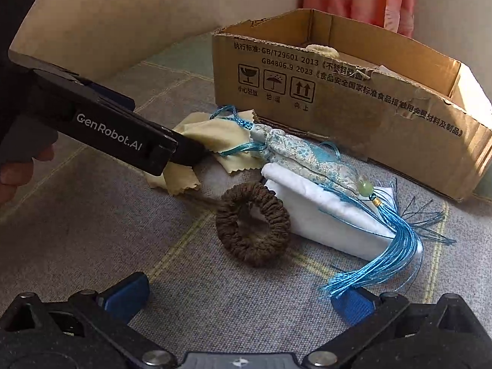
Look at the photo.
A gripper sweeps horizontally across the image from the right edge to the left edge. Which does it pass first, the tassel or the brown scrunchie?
The tassel
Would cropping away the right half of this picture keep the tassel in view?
No
